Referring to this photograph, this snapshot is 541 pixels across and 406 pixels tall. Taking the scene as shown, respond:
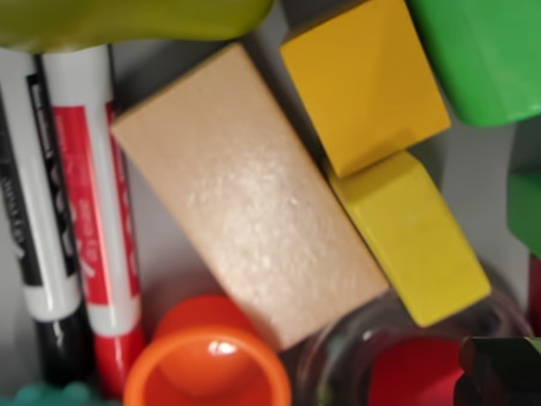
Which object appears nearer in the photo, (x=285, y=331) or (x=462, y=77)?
(x=462, y=77)

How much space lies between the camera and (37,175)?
0.178m

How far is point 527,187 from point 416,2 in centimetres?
7.1

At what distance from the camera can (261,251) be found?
0.603ft

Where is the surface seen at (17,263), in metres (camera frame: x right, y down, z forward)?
(-0.086, 0.021, 0.200)

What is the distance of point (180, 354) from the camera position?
209 millimetres

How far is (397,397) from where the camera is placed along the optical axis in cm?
18.5

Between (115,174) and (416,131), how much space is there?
0.295ft

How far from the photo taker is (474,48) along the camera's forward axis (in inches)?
6.18

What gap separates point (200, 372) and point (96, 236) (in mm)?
64

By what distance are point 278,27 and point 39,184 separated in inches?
3.43

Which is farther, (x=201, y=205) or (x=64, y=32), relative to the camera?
(x=201, y=205)

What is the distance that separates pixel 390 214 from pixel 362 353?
0.068 metres

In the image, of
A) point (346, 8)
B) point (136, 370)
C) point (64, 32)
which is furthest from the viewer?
point (136, 370)

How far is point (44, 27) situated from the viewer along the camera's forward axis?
0.133 m

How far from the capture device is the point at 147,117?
0.170 metres

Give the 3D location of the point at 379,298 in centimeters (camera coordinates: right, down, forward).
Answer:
(3.6, 3.1, 20.0)

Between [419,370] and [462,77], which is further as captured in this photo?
[419,370]

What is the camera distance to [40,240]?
7.20 inches

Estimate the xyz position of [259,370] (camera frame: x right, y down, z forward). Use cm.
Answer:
(-0.4, 5.7, 20.4)

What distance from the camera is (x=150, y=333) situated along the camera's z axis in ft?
0.689

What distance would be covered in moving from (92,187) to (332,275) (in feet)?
0.258

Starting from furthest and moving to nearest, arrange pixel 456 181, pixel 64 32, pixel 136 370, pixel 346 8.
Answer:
pixel 456 181
pixel 136 370
pixel 346 8
pixel 64 32
